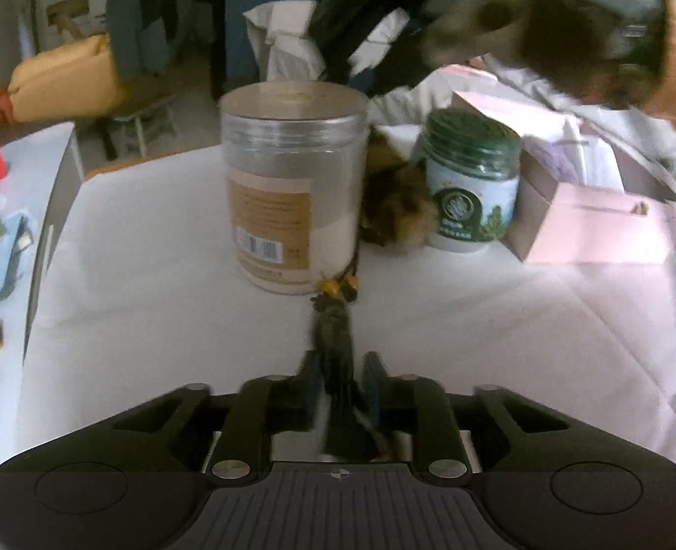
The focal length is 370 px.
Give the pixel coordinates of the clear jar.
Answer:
(291, 185)

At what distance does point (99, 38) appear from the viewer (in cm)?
111.1

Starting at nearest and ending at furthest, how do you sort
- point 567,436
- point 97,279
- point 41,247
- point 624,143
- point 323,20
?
point 567,436 < point 323,20 < point 97,279 < point 41,247 < point 624,143

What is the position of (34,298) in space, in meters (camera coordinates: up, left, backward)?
(-0.029, 0.370, -0.334)

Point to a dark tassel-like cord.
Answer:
(334, 342)

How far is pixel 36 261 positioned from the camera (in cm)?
37.2

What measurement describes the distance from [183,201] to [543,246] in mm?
272

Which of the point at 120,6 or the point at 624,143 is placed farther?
the point at 120,6

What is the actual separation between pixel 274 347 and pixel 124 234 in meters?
0.150

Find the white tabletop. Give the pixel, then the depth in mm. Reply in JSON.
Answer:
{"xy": [166, 254], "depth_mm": 222}

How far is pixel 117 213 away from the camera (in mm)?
252

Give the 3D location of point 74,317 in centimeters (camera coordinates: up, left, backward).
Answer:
(-2.6, 15.7, -17.7)

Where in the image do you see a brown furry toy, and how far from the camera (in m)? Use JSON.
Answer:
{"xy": [398, 209], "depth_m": 0.202}

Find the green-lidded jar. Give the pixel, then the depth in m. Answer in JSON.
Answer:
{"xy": [473, 179], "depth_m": 0.205}

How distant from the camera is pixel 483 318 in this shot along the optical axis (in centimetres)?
20.1

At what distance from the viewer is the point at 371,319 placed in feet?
0.643

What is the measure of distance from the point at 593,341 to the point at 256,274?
214 mm

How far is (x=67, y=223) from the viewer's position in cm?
24.1

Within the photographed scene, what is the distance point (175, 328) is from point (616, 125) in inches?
50.30

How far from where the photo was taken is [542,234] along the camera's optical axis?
22.5cm

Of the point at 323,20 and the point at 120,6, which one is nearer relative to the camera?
the point at 323,20

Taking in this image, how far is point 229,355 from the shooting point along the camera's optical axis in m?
0.172
